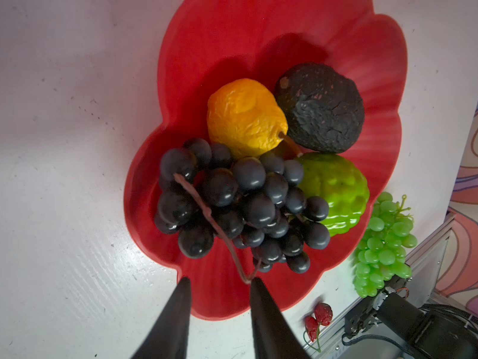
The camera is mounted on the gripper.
**Would the gripper be moving away from the bumpy lime-green fruit @ <335, 181> if it shifted to the right? Yes or no?**
no

**To be placed on the avocado, does the fruit bowl @ <227, 41> have to go down or up in the frame?**
down

**Suppose the gripper slides to the right. Is it moving away from the avocado? Yes or no?**
no

**Does the gripper undershoot the fruit bowl @ <227, 41> with its fingertips when it advances 100mm in its pointing direction? Yes or no?**
no

**With the fruit bowl @ <227, 41> as the goal, is the required motion of the avocado to the left or to the right in the image?**
left

